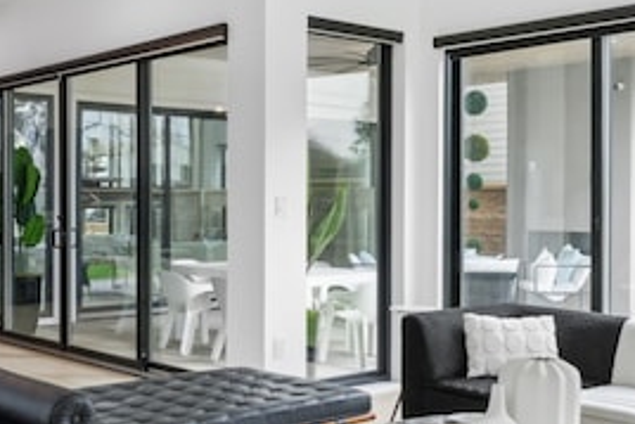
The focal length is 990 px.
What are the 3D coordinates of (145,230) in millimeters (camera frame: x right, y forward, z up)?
(-1196, 6886, -132)

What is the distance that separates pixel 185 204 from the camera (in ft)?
21.7

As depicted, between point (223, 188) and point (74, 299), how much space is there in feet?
6.94

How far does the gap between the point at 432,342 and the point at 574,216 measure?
4.99ft

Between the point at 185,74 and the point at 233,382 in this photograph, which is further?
the point at 185,74

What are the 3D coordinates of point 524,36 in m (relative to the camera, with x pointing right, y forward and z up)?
(1.23, 5.85, 1.04)

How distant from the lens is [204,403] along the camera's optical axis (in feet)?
12.8

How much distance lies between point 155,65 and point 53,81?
145 cm

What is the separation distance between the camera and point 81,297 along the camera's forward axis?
25.0ft

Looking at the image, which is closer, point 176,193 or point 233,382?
point 233,382

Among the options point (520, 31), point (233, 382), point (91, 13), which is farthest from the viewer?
point (91, 13)

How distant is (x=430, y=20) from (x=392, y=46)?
0.30 meters

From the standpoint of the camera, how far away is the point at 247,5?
5.74 meters

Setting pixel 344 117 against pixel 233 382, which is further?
pixel 344 117

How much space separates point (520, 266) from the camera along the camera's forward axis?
6119 millimetres

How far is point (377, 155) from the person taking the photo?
650 cm

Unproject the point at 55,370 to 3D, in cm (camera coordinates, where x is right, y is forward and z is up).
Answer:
(-185, 700, -112)

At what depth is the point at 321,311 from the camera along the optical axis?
620 cm

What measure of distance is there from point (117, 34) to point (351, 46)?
1.72 m

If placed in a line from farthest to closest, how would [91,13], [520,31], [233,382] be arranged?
[91,13], [520,31], [233,382]

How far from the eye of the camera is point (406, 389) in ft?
15.9

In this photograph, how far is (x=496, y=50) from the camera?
614cm

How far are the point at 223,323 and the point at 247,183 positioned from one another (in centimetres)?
102
